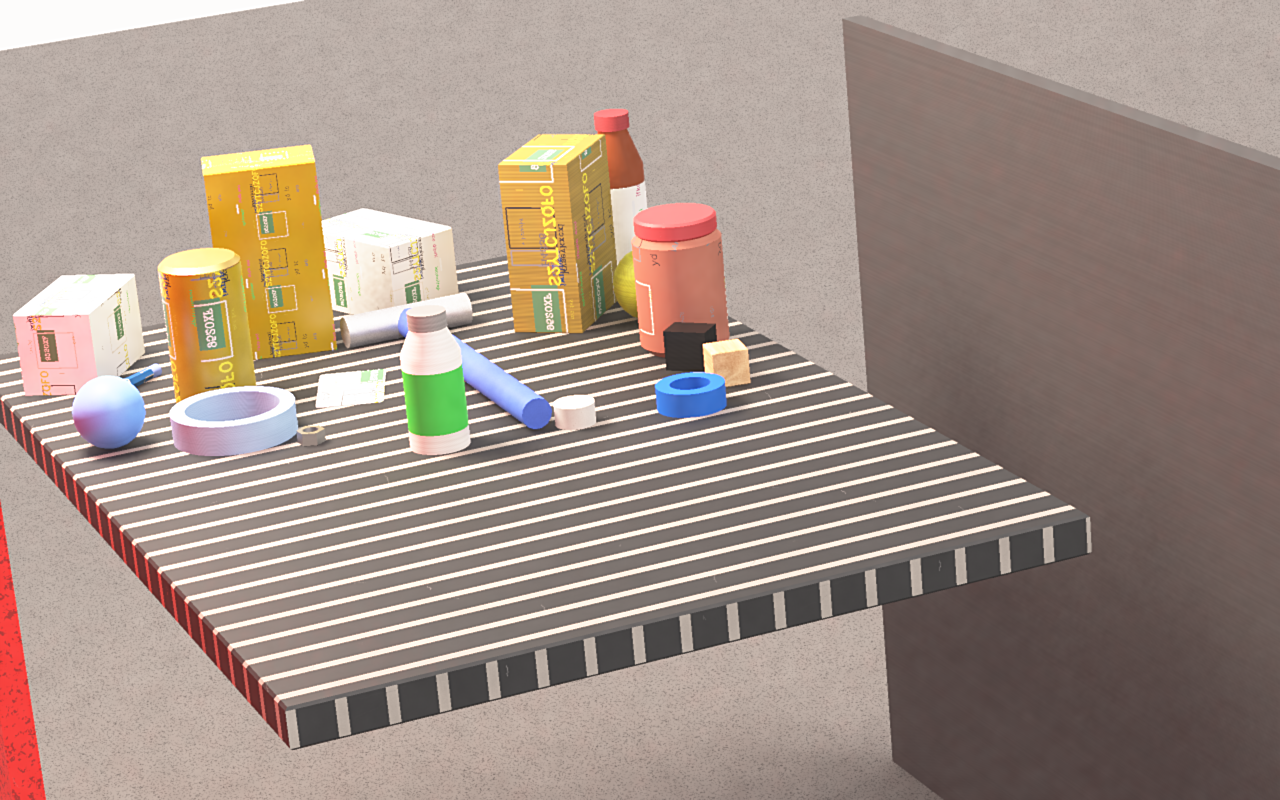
Input: How far off is the block at pixel 728,361 from whoever took this picture? Use metres.
Output: about 2.69 metres
Input: What is the distance between the camera and the box at pixel 559,232? Use metres.
Output: about 2.85 metres
Input: What's the as-the-crow-flies distance from the block at pixel 728,361 to the box at pixel 559,232? Use metres.
Output: about 0.23 metres
Input: Judge whether pixel 309,440 lies more than 1 metre away from the camera.
Output: yes
Input: Is pixel 600,235 nearer than 2 metres to the camera or not?
Output: no
